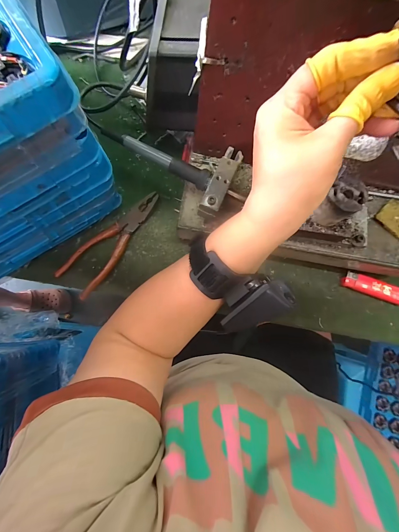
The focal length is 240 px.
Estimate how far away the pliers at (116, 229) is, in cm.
32.8
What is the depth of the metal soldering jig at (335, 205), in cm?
23.7
